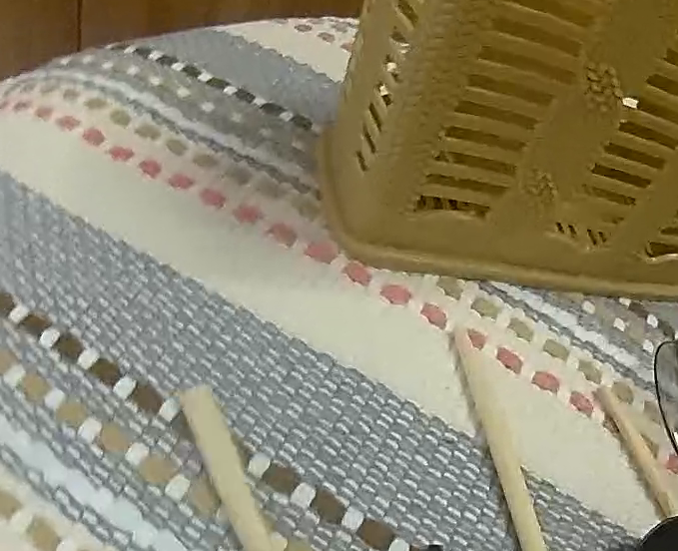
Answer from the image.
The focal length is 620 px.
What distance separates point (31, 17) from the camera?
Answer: Roughly 15.5 inches
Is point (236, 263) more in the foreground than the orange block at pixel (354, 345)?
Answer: I can't tell, because I don't see any orange block.
